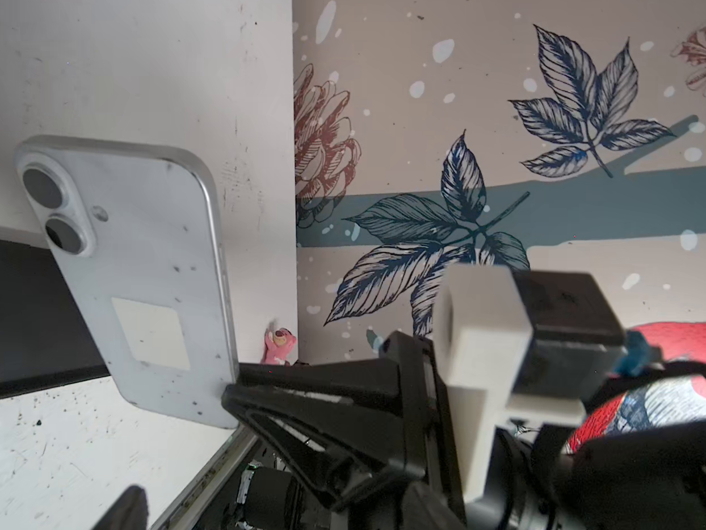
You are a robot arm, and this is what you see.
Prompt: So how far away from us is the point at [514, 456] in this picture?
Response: Roughly 0.198 meters from the viewpoint.

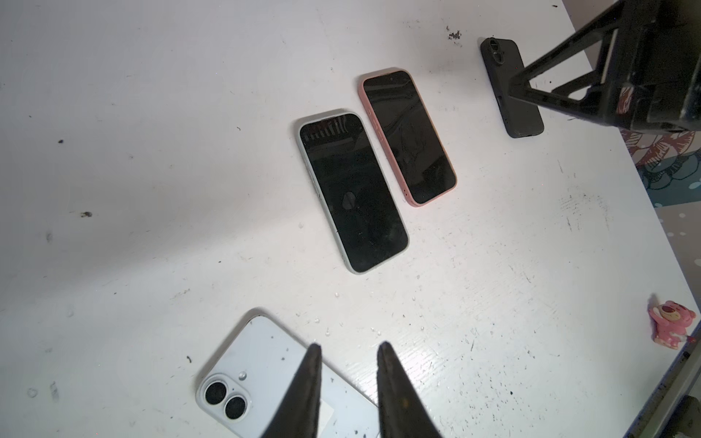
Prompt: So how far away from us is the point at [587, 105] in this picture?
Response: Roughly 0.165 meters from the viewpoint.

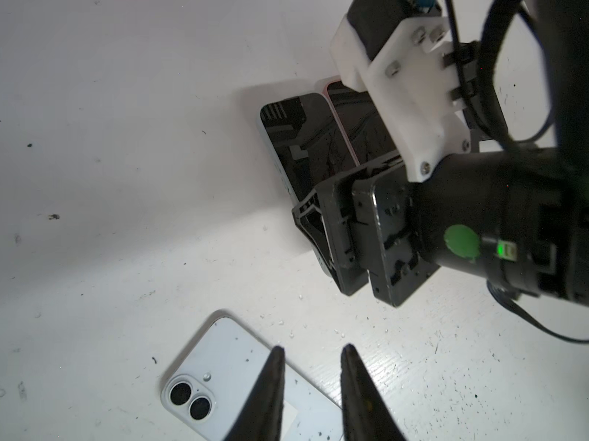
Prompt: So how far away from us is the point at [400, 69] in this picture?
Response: Roughly 0.114 meters from the viewpoint.

